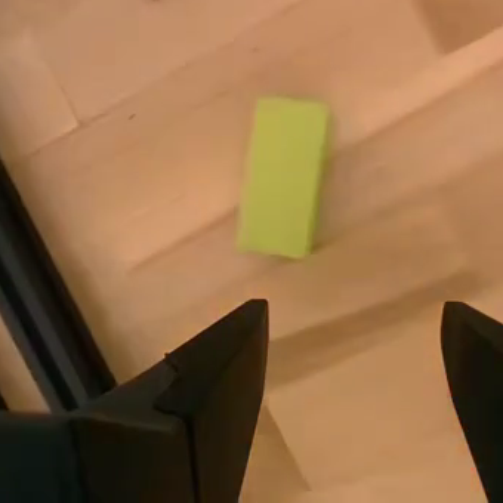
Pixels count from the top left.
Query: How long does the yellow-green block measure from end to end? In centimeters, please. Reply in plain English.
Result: That's around 6.3cm.
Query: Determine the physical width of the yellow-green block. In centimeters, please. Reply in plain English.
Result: 3.1cm wide.
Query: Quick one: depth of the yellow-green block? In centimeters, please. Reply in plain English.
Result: Around 18.8cm.
